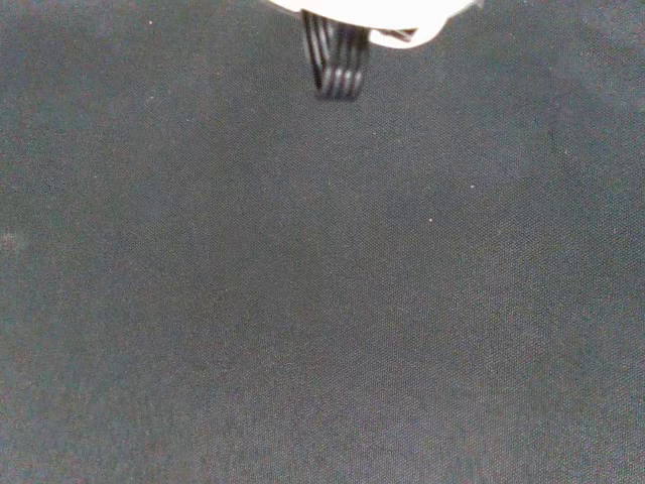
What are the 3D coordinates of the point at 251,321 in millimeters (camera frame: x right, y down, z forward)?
(-27, 29, 227)

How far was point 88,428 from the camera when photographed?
0.768 ft

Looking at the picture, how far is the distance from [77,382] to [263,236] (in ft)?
0.30

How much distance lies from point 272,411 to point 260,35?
5.58 inches

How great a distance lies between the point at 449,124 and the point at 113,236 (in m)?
0.14

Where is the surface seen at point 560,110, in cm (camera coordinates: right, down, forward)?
(8.2, -4.6, 21.5)

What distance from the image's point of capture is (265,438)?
22.1 centimetres

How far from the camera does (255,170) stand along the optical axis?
0.23 meters

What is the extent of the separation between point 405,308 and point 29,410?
0.15 metres

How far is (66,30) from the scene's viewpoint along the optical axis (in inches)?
10.02

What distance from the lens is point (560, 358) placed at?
0.21 m

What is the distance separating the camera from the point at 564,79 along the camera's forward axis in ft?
0.71

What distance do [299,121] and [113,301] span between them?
0.10m

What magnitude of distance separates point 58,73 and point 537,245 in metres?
0.20

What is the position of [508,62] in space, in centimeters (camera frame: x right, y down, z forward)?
(6.5, -6.4, 22.0)

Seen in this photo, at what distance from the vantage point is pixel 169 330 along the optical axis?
23.2 cm

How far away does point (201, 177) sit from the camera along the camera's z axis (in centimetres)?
23.7

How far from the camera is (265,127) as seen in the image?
23.4 cm
